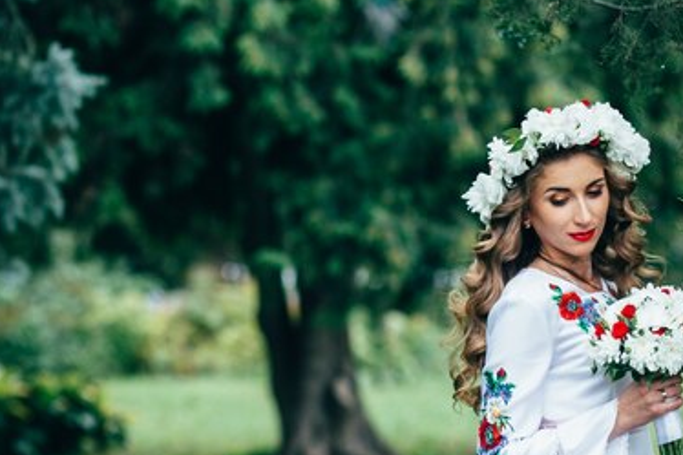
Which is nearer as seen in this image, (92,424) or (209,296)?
(92,424)

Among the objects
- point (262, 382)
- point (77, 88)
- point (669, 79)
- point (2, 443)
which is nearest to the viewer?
point (77, 88)

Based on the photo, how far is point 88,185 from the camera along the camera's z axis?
10.6 m

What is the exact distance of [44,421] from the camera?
12.5 m

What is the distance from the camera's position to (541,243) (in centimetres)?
396

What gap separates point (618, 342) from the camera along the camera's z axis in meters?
3.47

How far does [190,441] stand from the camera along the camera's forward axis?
537 inches

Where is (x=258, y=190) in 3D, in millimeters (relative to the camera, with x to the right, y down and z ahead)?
(-609, -268, 10465)

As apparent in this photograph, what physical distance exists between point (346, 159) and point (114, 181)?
5.95ft

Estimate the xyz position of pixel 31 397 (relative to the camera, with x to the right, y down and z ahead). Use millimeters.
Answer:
(-2700, 1481, 12506)

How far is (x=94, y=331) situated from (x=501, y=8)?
15.9 metres

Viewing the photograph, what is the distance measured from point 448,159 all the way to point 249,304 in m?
11.6

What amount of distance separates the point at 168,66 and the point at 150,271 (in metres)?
14.1

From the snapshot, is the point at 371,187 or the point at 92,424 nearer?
the point at 371,187

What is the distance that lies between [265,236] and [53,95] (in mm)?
3992

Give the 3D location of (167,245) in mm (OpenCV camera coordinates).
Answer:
(-1446, 151, 11855)

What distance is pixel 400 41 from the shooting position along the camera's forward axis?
975 centimetres

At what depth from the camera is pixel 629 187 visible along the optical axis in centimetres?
392

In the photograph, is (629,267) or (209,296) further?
(209,296)

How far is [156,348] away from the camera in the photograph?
20510mm

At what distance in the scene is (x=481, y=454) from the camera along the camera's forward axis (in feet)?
12.0

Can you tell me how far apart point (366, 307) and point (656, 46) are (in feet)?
20.9

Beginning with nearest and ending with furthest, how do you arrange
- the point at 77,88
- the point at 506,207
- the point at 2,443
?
the point at 506,207
the point at 77,88
the point at 2,443
